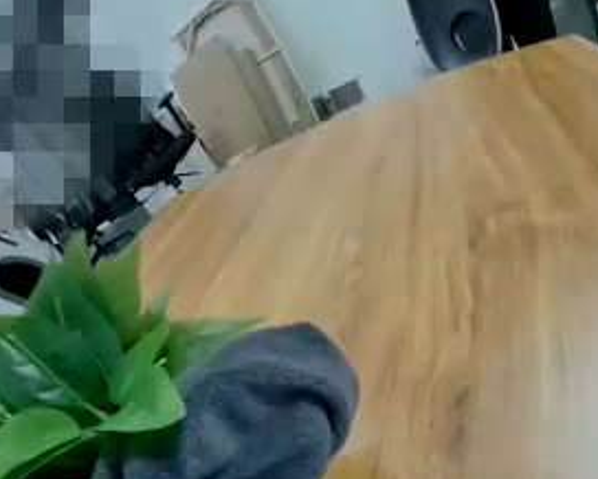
### Which object, pixel (289, 148) or the grey cloth located at (242, 414), has more distance to the camera?
Pixel (289, 148)

### At what distance from the camera does pixel (304, 40) appear (metres)?
2.608 metres

### Pixel (126, 161) closer than pixel (399, 132)?
No

